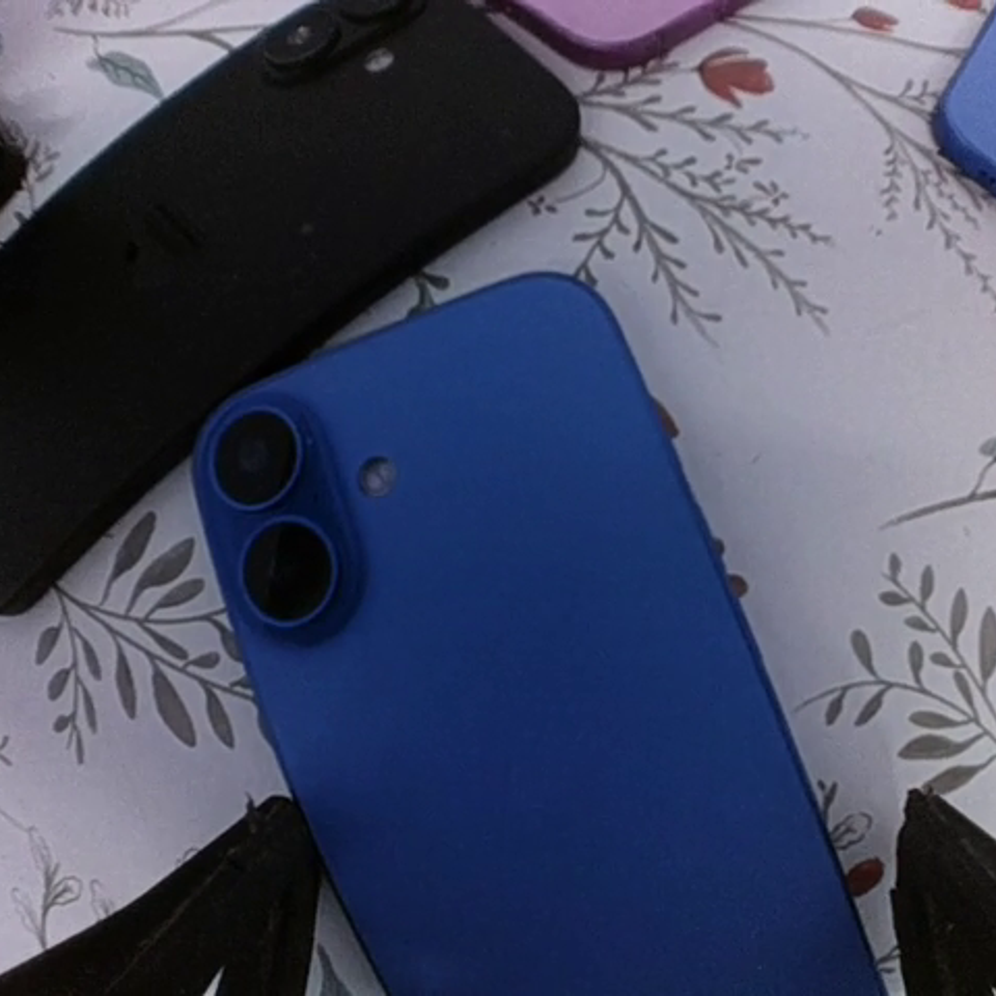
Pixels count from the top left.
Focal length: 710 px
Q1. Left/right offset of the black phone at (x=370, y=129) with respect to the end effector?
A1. For the black phone at (x=370, y=129): 0.042 m to the left.

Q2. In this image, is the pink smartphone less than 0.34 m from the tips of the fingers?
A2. yes

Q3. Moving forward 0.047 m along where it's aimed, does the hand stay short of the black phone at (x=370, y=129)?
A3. yes

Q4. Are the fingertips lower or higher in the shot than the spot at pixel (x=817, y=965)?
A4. The fingertips are higher in the shot.

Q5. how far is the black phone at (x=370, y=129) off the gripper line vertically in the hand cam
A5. 0.097 m up in the tool frame.

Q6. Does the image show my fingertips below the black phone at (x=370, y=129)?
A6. Yes.

